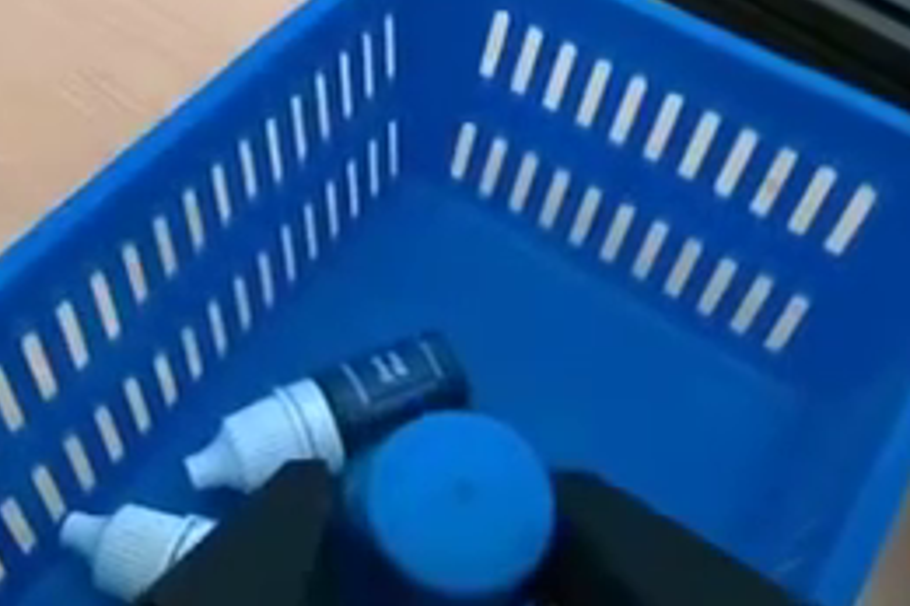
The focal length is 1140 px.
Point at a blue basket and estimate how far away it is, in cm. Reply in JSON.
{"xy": [502, 162], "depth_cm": 22.7}
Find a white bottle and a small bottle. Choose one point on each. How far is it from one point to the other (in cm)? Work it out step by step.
White bottle: pixel (138, 537), depth ≈ 17.4 cm
Small bottle: pixel (323, 415), depth ≈ 18.8 cm
Gap across the image ≈ 3.3 cm
Depth gap = 18.8 - 17.4 = 1.4 cm
Total distance = √(gap across the image² + depth gap²) = √(3.3² + 1.4²) = 3.6 cm
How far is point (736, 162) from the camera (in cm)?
20.7
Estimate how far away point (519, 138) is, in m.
0.22
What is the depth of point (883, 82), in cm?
26.0
